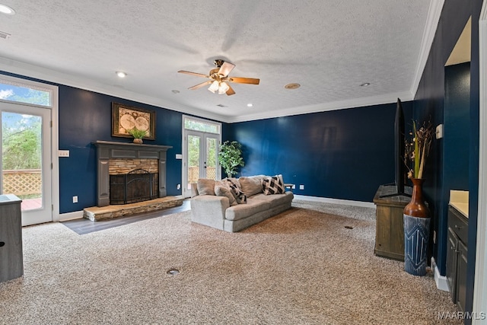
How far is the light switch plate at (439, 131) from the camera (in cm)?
215.6
